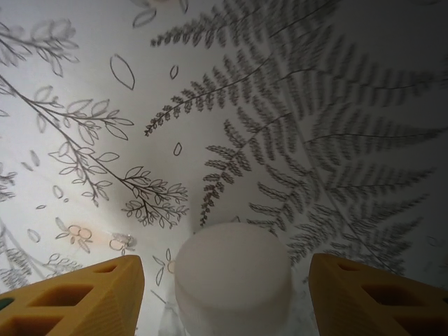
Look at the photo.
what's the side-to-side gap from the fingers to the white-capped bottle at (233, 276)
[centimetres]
0.2 cm to the right.
